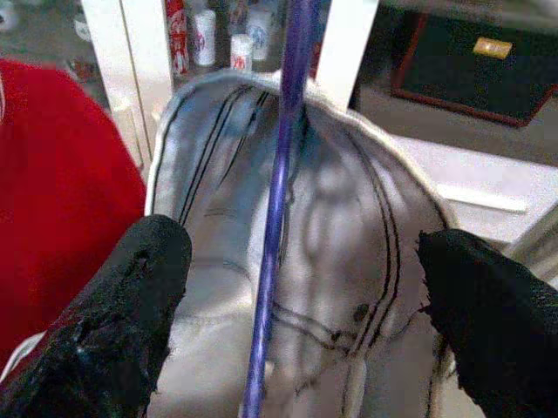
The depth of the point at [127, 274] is 69 millimetres.
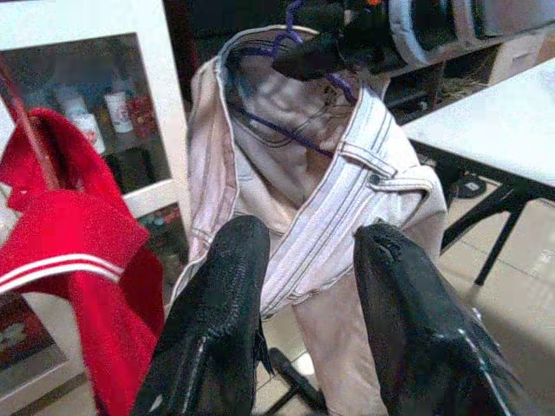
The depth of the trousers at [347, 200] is 262 millimetres.
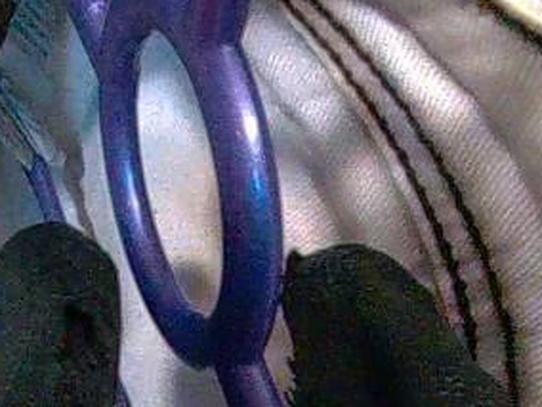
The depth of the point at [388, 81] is 104 millimetres.
